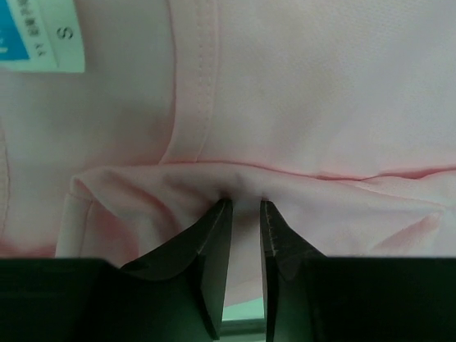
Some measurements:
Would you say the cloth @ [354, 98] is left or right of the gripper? right
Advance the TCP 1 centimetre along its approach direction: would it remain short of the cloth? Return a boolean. true
